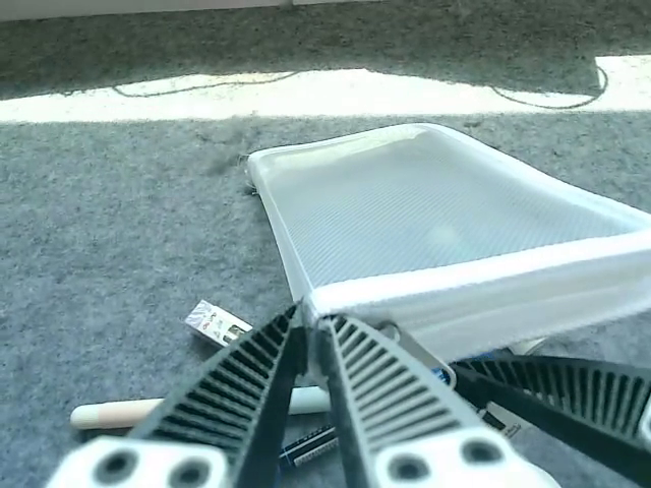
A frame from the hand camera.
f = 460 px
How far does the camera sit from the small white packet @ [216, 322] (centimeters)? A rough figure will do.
~25 cm
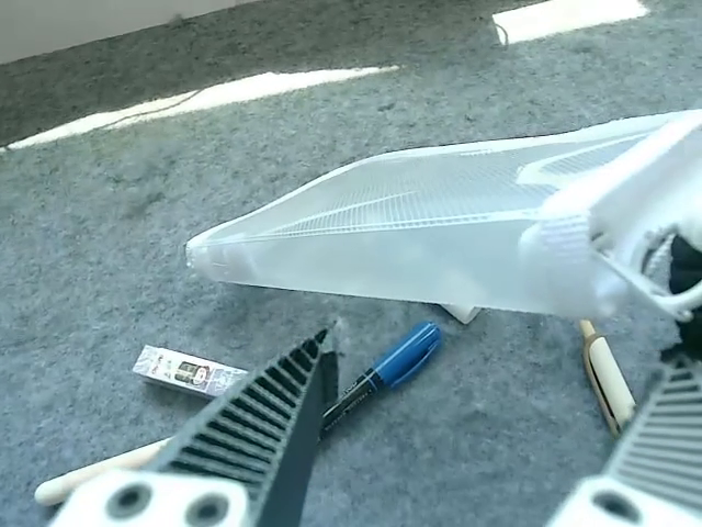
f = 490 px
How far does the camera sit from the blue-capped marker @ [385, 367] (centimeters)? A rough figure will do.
~25 cm
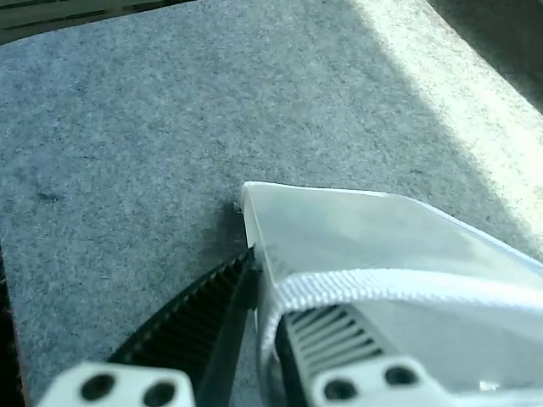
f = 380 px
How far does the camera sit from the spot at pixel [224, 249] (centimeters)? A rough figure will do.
~29 cm
